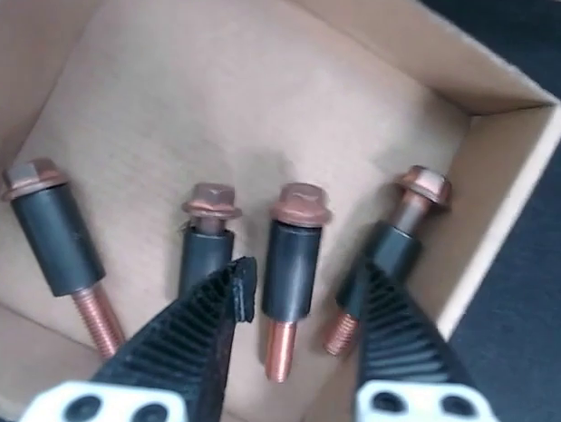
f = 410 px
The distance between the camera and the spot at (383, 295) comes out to 11.1 centimetres.
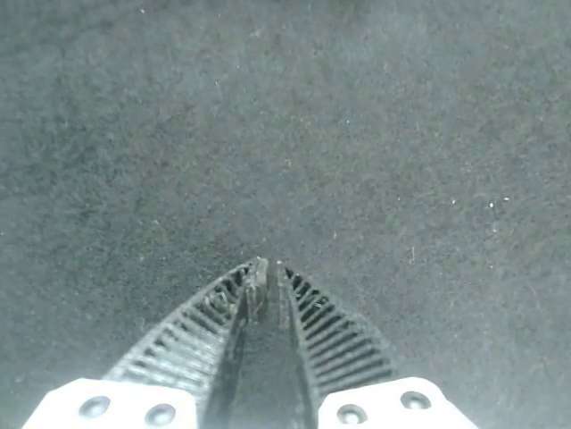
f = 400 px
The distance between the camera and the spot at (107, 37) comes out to 16.5 centimetres.
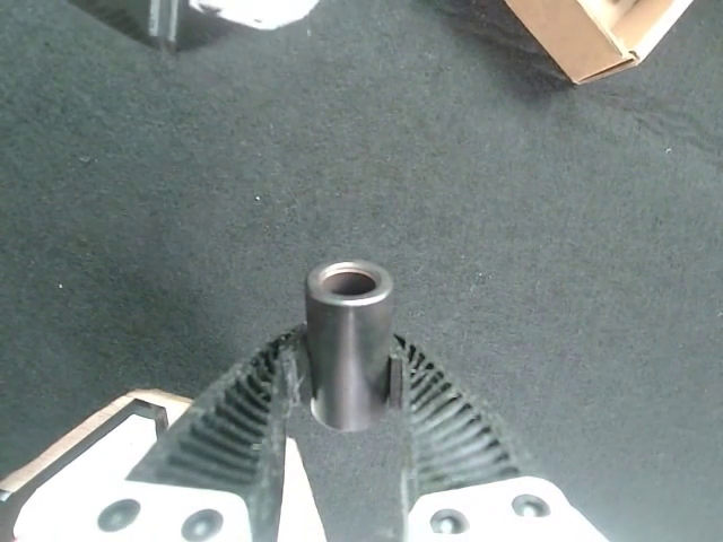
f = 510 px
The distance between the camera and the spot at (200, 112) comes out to 21.8 centimetres.
